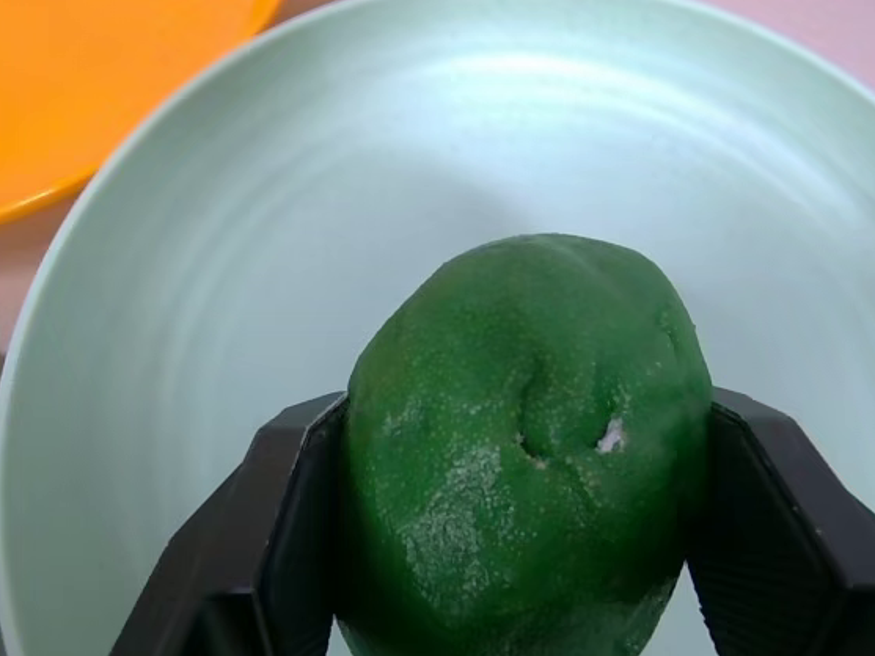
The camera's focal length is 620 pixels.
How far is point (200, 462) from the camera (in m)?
0.12
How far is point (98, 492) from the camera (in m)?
0.11
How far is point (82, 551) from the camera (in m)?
0.11
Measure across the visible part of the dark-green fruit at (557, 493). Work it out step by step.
Actual span ≈ 4.4 cm
Edges: (348, 479), (698, 504)
Apparent span = √((698 - 348)² + (504 - 479)²) = 351 px
